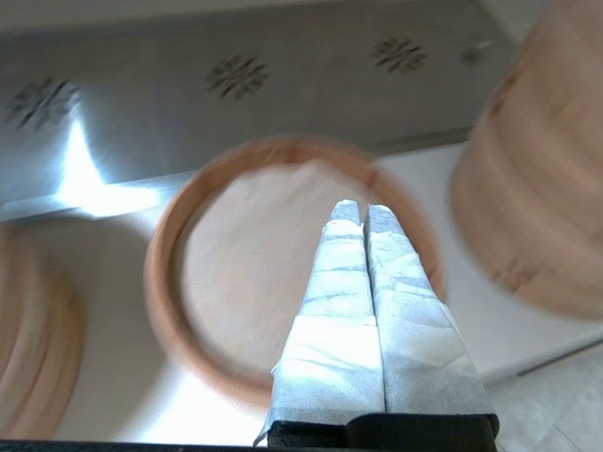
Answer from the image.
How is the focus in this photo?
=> The gripper fingers are fairly sharp, but the rest of the scene is blurry.
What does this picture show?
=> A gripper with two fingers wrapped in pale tape is held over a round, lined wooden basket on a white surface, with stacks of similar round wooden containers on either side and a metal panel behind.
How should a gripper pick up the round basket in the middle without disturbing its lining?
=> Grip it gently by the rim.
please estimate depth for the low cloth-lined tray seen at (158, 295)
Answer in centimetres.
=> 31.0 cm
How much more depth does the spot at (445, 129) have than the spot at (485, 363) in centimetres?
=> 17.1 cm
